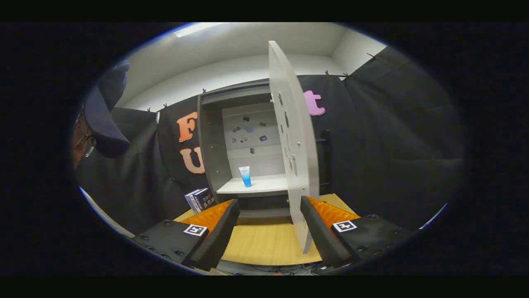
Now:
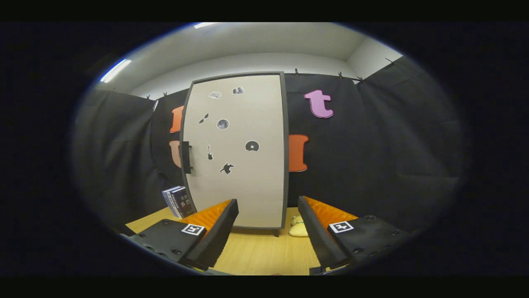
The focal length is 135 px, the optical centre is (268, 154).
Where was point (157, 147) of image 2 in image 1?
[168, 157]
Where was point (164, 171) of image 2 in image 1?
[178, 179]
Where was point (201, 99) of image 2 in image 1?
moved
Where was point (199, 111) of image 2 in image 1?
moved
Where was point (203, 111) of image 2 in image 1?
moved
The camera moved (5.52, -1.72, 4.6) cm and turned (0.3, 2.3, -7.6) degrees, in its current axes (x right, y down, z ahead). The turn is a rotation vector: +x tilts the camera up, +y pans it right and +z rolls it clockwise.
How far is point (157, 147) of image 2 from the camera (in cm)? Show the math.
Match in image 1: (168, 157)
Lens distortion: too large to triangulate
Depth ~ 100.1 cm
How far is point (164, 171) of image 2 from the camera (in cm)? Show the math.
Match in image 1: (178, 179)
Lens distortion: too large to triangulate
Depth ~ 100.8 cm
